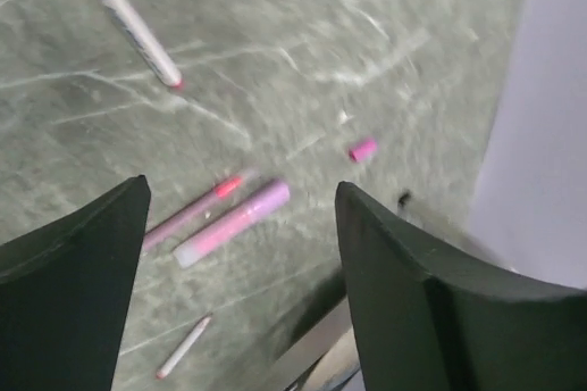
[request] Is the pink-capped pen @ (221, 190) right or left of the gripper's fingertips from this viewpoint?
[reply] Left
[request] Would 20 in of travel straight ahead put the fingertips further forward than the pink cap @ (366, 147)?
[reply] Yes
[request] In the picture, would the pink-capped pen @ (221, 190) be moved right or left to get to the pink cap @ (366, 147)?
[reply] Right
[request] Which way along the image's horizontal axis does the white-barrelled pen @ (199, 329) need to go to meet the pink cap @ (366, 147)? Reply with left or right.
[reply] Right
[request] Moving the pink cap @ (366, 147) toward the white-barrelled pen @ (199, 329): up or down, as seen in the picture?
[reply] Down
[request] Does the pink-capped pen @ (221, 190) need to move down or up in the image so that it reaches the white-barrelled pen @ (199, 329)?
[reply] Down
